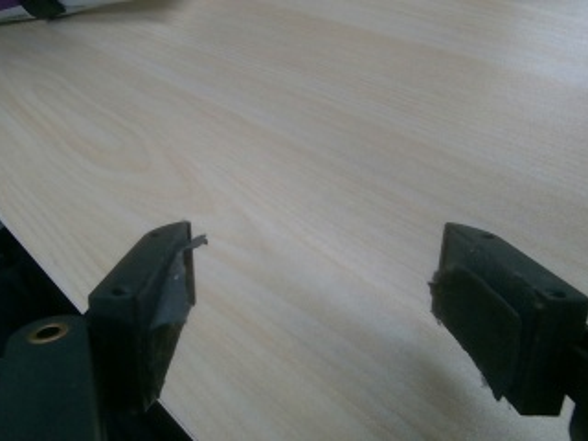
Between the point at (399, 311) and the point at (555, 37), the lens is nearest to the point at (399, 311).
From the viewpoint of this photo, the point at (96, 261) is 16.1 centimetres away.
Going straight from the point at (304, 101) to the point at (399, 311) covers 10.8 centimetres.
The point at (304, 101) has a depth from the camera of 18.8 centimetres.
Comparing the point at (333, 195) and the point at (405, 320), the smaller distance from the camera belongs to the point at (405, 320).
From where the picture was taken, the point at (561, 173) is about 14.4 centimetres away.
